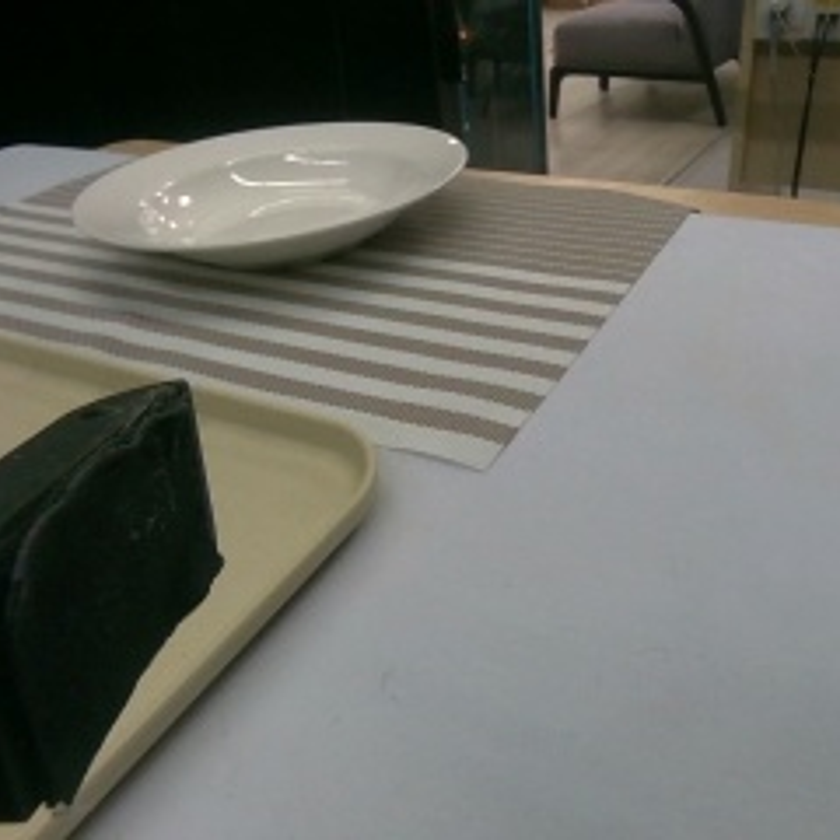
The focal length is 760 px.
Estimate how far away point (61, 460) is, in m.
0.067
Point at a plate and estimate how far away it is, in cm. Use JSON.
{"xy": [267, 197], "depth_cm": 47.3}
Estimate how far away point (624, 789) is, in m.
0.160
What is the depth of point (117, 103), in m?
0.974
